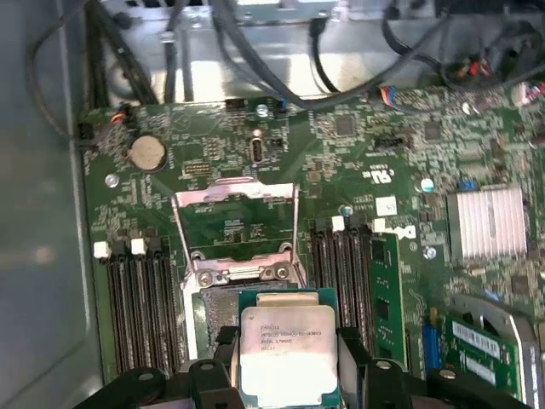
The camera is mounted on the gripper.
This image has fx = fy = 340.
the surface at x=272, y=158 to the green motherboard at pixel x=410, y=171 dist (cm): 8.9
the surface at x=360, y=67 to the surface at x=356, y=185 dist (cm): 8.3
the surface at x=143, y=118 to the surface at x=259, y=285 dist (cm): 12.4
